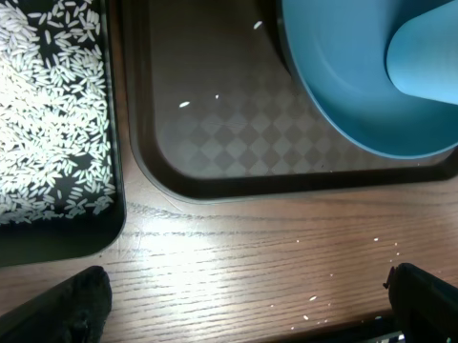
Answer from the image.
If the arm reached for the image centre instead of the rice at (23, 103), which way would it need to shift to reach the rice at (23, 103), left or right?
Left.
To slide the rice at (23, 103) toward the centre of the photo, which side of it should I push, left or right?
Left.
